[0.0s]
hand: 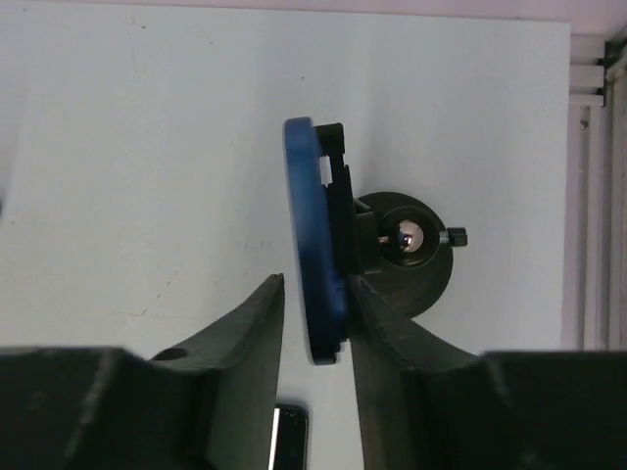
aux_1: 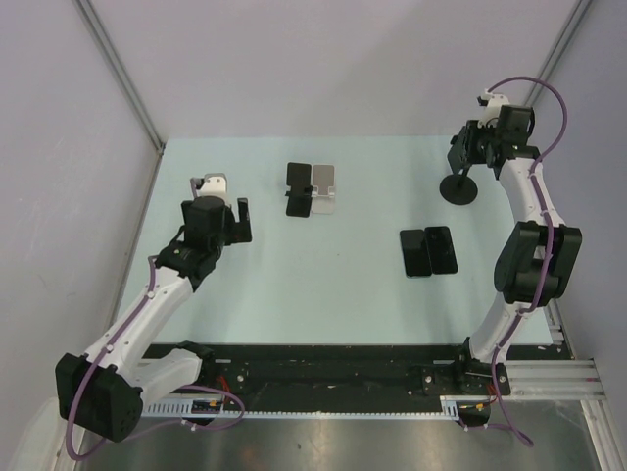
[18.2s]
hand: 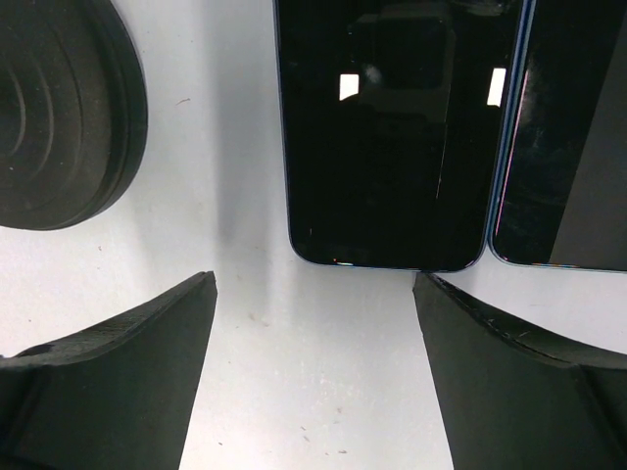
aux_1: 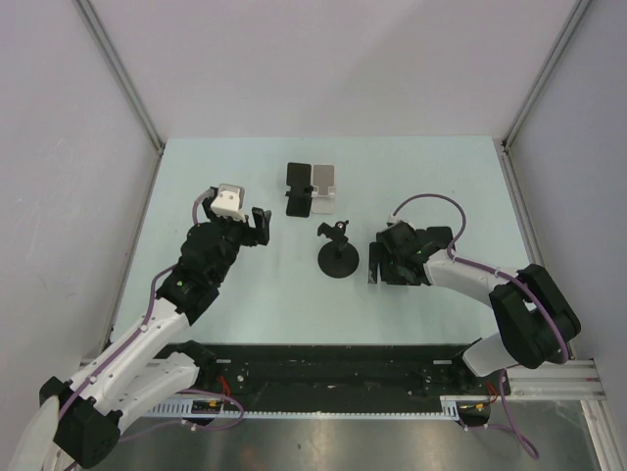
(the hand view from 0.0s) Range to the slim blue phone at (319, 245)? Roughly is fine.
12 centimetres.
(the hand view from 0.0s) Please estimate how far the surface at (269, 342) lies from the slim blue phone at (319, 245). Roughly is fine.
4 centimetres.
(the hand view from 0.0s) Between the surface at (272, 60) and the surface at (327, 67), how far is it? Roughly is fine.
5 centimetres.
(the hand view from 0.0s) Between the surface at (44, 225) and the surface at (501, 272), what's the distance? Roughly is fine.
42 centimetres.
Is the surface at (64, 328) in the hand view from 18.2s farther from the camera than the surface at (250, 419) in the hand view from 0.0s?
Yes.
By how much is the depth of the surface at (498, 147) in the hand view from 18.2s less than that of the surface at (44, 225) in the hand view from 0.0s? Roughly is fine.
24 centimetres.
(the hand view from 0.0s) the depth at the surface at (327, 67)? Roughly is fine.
36 centimetres.
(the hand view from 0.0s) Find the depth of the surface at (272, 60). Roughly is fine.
36 centimetres.
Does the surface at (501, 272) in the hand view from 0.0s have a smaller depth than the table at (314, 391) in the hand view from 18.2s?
No.
